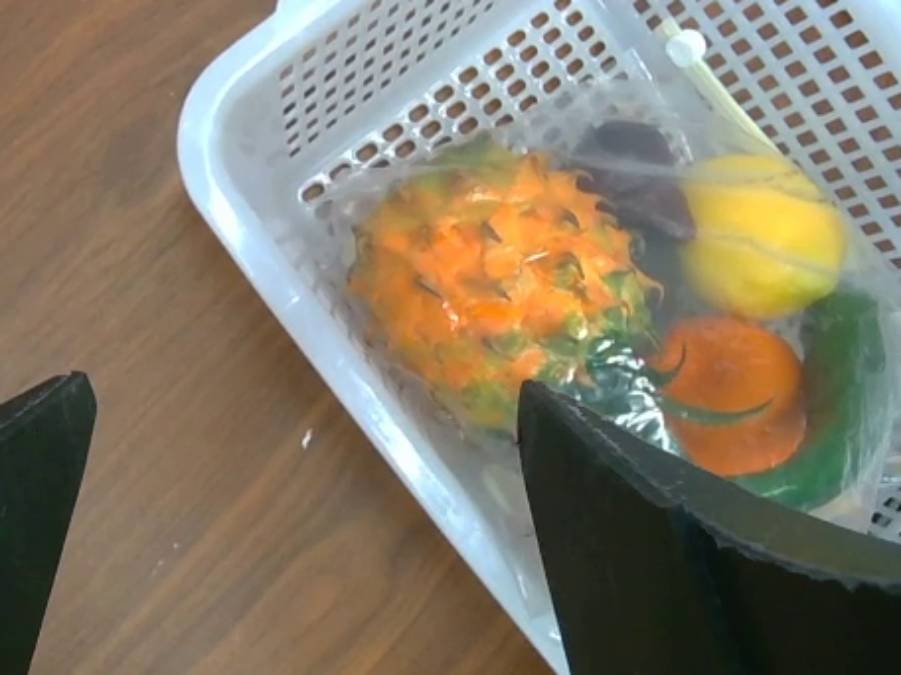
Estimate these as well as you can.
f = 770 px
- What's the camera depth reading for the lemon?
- 31.6 centimeters.
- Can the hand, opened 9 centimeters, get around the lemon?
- Yep.
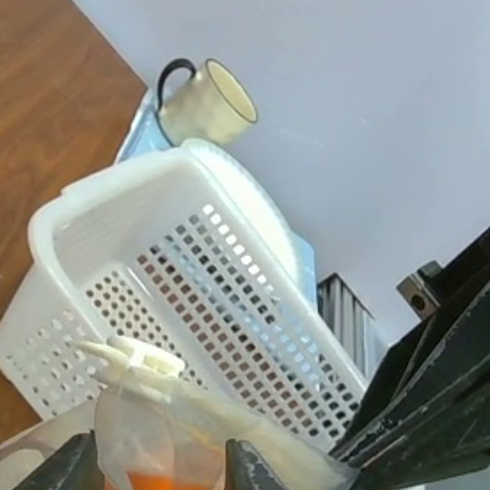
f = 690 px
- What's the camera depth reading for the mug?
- 76.7 centimeters.
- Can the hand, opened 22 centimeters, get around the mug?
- Yep.
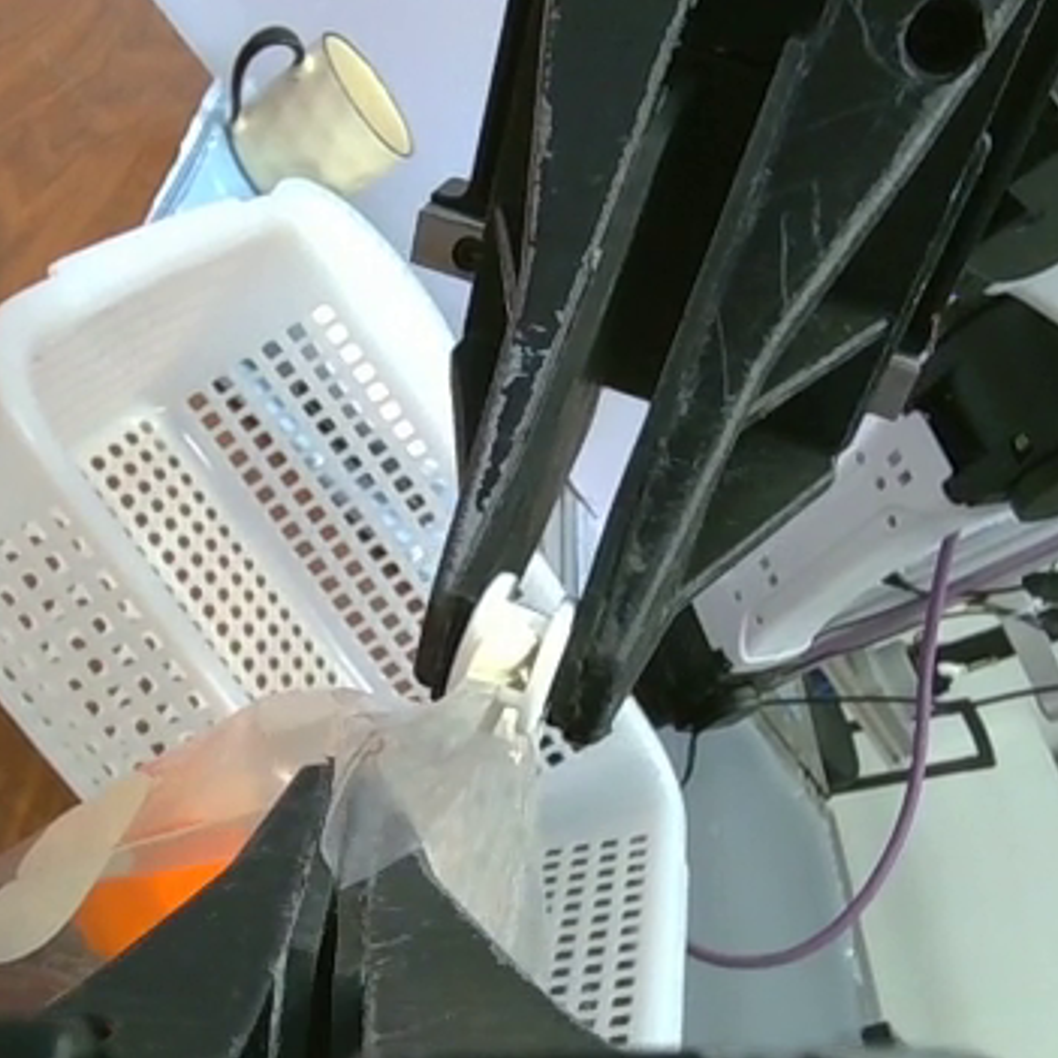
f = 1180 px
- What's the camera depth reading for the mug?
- 71.1 centimeters.
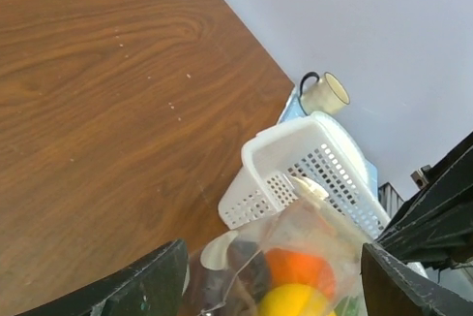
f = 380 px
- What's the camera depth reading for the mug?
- 83.6 centimeters.
